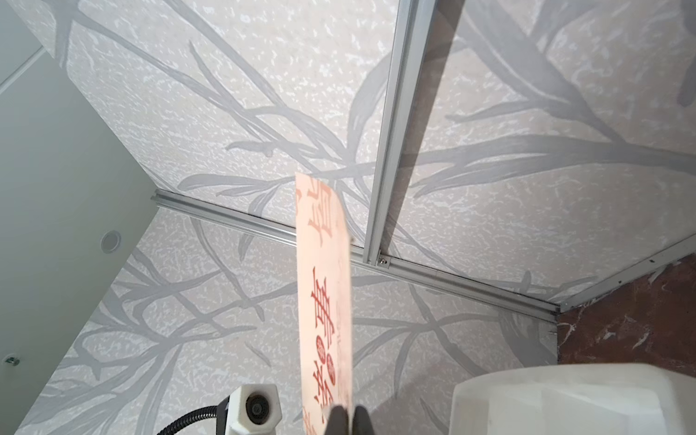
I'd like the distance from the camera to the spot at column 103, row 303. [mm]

670mm

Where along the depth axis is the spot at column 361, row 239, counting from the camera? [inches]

26.9in

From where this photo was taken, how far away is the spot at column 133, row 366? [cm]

60.9cm

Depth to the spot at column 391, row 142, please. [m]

0.396m

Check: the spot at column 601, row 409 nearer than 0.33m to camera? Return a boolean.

true

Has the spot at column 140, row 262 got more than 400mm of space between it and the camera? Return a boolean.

true

